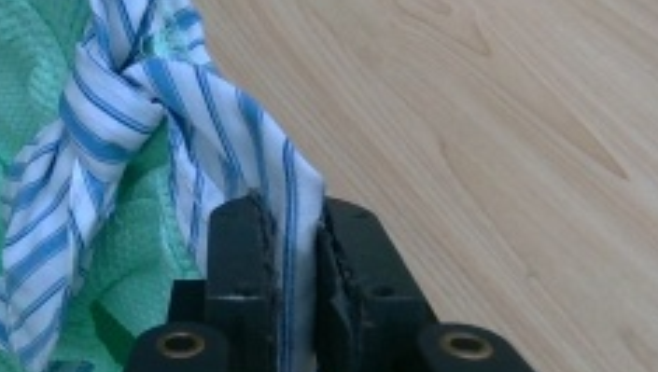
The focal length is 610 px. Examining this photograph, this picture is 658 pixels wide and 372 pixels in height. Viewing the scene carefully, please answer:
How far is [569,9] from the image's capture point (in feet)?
0.951

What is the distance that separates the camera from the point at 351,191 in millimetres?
222

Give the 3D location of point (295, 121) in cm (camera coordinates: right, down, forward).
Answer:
(-1.3, -2.4, 22.9)

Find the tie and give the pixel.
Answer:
[205, 138]

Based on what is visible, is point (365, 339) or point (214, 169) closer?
point (365, 339)

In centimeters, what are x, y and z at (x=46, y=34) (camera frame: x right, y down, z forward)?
(-6.4, -3.5, 13.1)

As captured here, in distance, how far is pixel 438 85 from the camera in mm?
253

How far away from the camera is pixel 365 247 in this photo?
8.5 cm

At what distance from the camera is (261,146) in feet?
0.289

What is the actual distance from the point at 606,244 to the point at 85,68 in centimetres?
20.5

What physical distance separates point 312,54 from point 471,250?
0.096 metres

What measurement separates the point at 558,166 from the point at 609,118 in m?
0.036

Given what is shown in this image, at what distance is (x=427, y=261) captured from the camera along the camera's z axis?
0.217 metres

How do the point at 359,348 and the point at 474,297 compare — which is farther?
the point at 474,297

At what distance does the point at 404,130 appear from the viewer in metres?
0.240

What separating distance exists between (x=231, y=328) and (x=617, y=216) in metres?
0.209

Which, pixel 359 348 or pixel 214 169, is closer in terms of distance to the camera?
pixel 359 348

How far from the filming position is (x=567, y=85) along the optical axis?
0.269 metres
